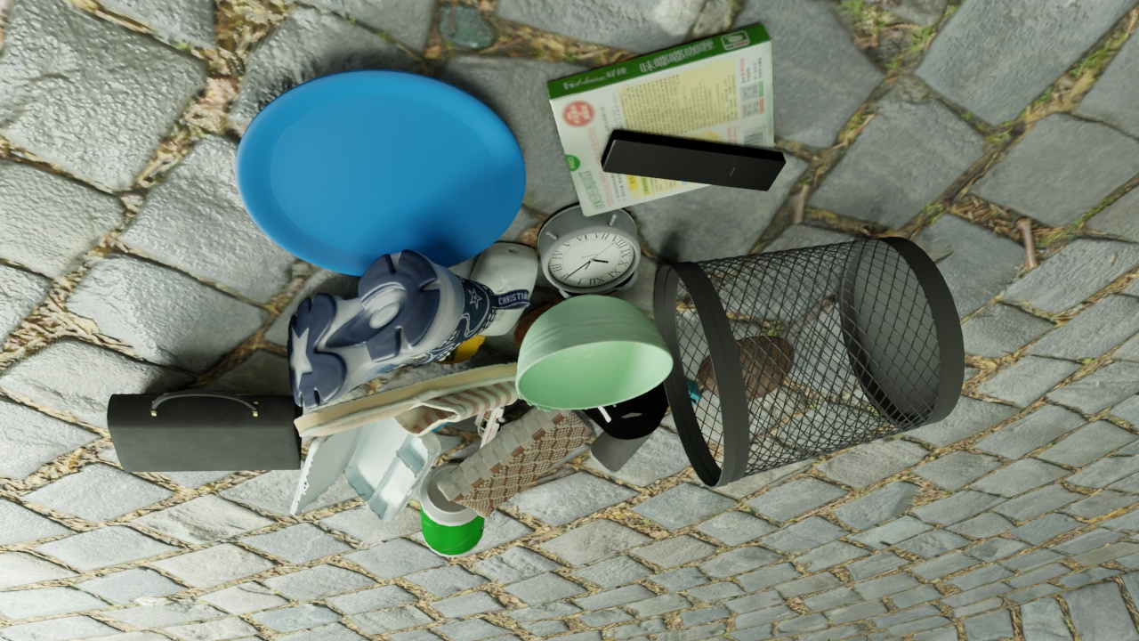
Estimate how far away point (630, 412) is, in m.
0.92
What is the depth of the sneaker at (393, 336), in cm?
76.7
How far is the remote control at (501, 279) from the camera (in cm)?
79.0
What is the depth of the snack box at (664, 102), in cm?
65.5
